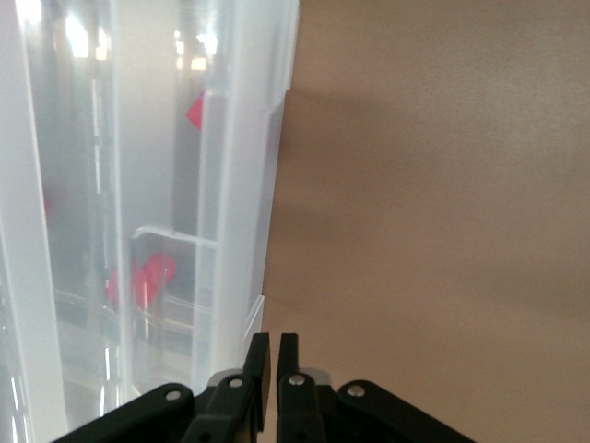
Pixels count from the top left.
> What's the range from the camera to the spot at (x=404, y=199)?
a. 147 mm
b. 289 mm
b
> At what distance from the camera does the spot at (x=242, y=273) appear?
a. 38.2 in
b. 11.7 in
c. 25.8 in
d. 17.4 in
b
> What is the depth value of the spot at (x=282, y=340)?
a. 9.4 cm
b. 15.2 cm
b
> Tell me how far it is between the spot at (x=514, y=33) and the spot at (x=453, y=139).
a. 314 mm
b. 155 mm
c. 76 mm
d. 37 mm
c
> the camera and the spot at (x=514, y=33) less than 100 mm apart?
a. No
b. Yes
a
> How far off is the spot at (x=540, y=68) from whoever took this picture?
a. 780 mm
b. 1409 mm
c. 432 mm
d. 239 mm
d
